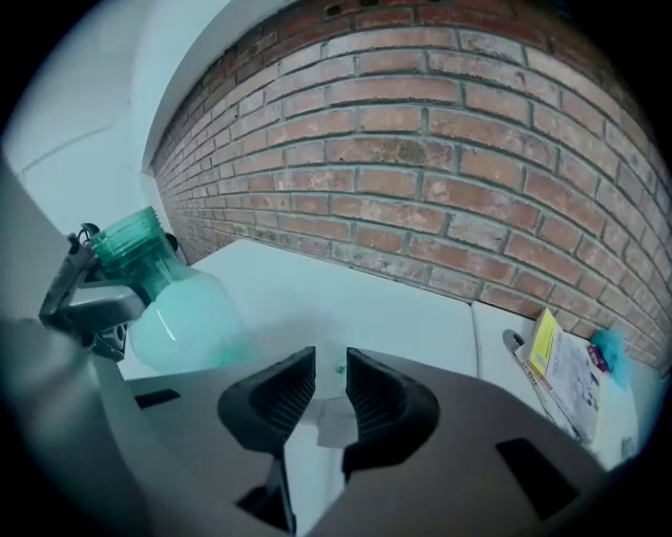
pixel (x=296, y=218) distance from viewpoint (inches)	16.5
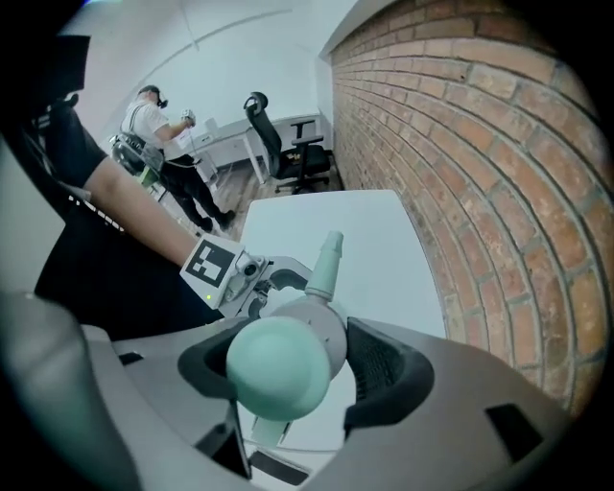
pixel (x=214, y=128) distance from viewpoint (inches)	51.4
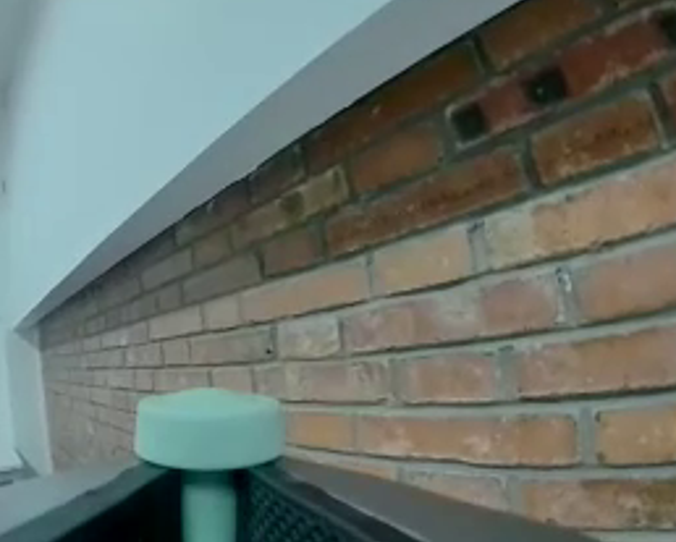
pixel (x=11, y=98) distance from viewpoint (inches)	68.4
